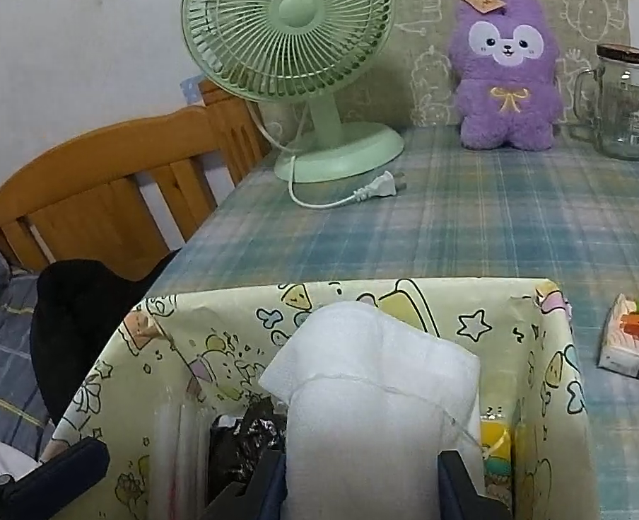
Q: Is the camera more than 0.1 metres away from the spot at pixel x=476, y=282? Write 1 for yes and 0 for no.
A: 1
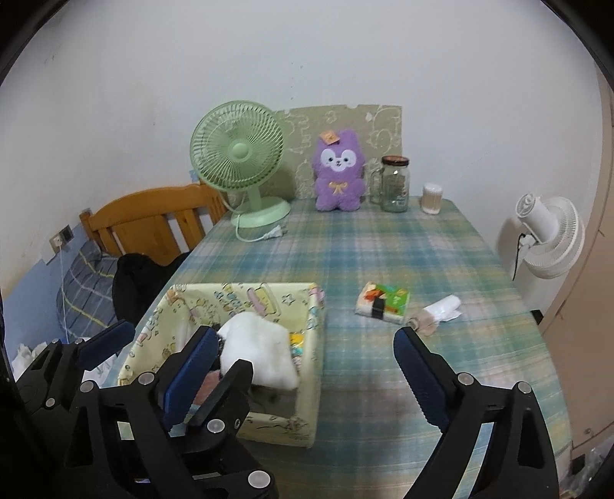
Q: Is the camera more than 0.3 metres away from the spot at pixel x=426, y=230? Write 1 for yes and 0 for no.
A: 1
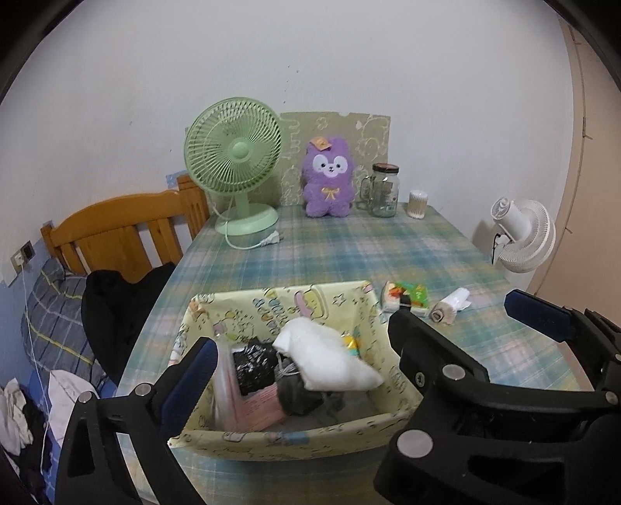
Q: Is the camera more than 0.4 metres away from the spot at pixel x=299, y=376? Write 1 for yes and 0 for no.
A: 0
